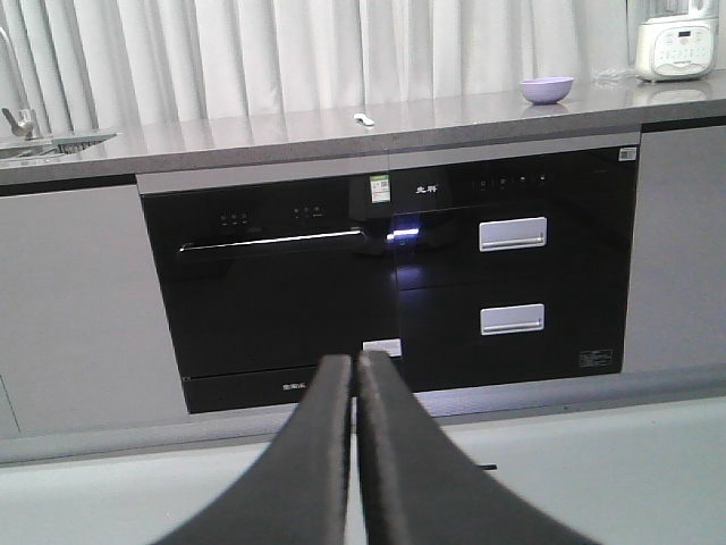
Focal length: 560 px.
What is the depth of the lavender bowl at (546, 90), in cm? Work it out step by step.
Physical span ≈ 11.1 cm
Endpoints: (522, 90), (568, 90)
Apparent span = 568 - 522 = 46 px
Depth = focal length * physical span / apparent span = 560 * 11.1 / 46 = 135.1 cm
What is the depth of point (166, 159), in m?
1.284
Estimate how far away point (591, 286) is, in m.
1.444
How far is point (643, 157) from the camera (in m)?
1.326
